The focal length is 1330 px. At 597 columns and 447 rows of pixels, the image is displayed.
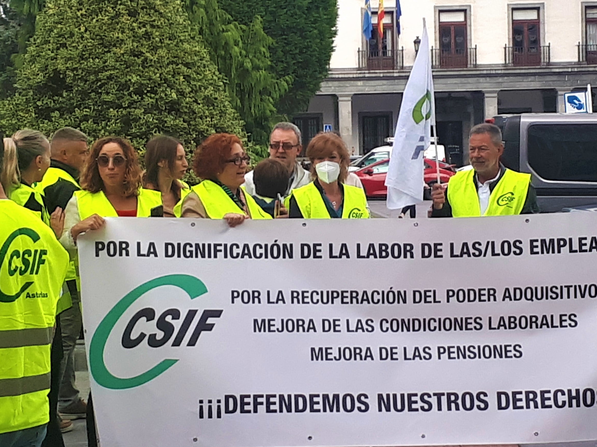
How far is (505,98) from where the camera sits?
2413 inches

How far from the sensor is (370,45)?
60175 millimetres

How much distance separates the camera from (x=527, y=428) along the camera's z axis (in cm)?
700

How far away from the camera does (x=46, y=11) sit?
56.7 feet

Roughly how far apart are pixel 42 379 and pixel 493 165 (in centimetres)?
417

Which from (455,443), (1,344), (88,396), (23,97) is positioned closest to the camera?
(1,344)

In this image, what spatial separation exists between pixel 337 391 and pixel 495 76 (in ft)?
178

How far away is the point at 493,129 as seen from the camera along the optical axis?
791 centimetres

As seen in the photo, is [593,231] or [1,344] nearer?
[1,344]

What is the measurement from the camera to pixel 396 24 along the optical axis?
5980 cm

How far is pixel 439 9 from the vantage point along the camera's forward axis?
60560 mm

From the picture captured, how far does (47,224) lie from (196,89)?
11.9 m

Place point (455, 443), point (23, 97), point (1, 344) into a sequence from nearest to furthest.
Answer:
point (1, 344) < point (455, 443) < point (23, 97)

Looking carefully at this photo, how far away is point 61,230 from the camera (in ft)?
23.7

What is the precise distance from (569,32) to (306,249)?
55089 mm

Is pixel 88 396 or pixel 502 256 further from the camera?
pixel 88 396

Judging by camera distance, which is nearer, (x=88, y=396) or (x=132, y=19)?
(x=88, y=396)

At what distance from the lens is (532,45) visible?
60.2 meters

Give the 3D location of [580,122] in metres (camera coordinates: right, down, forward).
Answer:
(3.92, -1.40, 18.35)

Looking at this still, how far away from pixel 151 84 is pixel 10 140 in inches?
407

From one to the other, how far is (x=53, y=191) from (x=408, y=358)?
265 centimetres

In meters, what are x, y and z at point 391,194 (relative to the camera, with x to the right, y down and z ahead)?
(0.54, -0.17, 7.77)

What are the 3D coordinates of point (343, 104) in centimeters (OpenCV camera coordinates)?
(206, -543, 6036)
